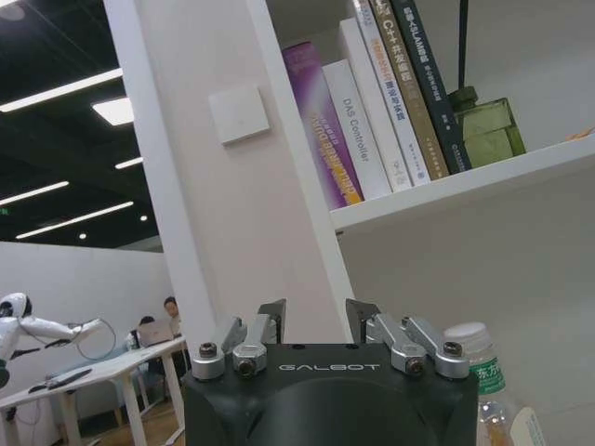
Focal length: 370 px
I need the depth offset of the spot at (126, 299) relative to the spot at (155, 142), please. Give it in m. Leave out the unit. 4.60
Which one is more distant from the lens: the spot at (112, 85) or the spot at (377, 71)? spot at (112, 85)
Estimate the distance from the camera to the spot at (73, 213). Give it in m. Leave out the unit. 6.58
